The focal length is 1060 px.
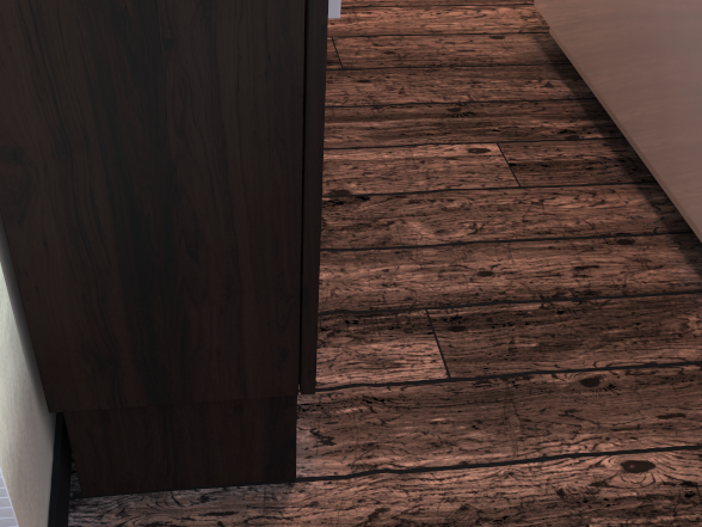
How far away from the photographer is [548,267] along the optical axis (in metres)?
2.11

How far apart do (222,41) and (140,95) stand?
105 mm

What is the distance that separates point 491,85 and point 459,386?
1193 mm

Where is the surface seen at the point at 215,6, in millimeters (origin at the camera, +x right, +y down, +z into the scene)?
(-135, -254, 1078)

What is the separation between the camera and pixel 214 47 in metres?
1.10

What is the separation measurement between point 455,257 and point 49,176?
1099 millimetres

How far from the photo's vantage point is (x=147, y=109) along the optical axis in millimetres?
1138

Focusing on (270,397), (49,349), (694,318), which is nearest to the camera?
(49,349)

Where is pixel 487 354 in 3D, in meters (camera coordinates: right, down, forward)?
(0.24, 0.16, 1.88)

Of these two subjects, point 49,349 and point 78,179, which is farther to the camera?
point 49,349

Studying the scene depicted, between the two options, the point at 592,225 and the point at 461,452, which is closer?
the point at 461,452

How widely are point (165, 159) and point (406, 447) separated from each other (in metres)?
0.71

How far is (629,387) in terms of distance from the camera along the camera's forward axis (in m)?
1.82

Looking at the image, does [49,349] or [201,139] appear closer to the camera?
[201,139]

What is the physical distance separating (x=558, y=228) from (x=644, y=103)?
327mm

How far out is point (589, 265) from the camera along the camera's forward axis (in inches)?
83.5

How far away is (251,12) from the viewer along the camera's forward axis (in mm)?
1087

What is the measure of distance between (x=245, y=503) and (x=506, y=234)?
0.90m

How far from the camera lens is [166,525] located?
5.04 ft

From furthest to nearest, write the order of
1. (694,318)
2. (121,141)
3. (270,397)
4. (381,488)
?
1. (694,318)
2. (381,488)
3. (270,397)
4. (121,141)

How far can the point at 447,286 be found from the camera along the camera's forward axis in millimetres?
2044

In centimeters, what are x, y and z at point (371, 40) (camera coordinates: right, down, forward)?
(6, -61, 298)

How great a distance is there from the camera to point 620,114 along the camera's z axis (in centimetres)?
242
